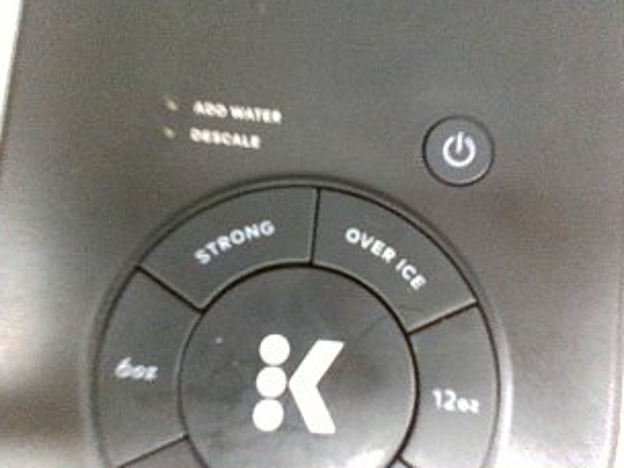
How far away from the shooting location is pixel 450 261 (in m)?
0.107

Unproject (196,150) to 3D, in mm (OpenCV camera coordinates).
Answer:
(-20, -14, 108)

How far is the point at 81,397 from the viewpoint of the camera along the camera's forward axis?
0.103 metres

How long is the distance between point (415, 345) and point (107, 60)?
71mm

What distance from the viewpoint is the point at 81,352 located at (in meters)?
0.104

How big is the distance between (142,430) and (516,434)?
6.2 centimetres

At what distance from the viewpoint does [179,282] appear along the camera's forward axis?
10.5cm

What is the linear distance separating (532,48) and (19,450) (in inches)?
4.33

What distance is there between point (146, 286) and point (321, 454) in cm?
4.0

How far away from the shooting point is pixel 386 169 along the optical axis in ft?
0.356

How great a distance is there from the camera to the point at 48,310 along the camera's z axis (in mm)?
104

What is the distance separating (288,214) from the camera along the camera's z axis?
106 millimetres

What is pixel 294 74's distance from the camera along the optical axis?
0.110 meters

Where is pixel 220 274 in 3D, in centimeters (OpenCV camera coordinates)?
(-1.5, 0.7, 10.5)

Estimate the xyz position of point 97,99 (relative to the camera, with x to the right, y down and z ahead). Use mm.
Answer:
(-37, -23, 108)

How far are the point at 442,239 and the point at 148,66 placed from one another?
0.058 m

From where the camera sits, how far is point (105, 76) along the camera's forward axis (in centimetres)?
10.8

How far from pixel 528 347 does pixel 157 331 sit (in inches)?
2.45
